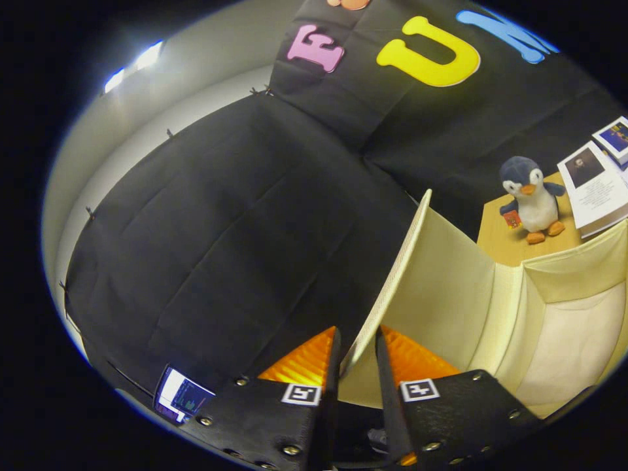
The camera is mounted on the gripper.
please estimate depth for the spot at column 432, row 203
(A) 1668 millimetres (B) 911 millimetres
(B)

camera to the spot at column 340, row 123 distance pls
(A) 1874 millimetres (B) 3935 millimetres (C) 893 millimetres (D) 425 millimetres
(C)

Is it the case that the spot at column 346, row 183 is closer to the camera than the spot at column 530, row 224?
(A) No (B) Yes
(A)

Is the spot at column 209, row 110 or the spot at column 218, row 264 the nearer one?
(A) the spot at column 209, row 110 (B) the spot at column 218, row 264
(B)

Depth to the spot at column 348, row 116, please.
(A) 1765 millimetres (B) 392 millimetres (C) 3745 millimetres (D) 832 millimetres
(D)

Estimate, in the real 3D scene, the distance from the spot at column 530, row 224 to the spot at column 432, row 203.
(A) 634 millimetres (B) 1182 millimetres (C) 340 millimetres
(A)

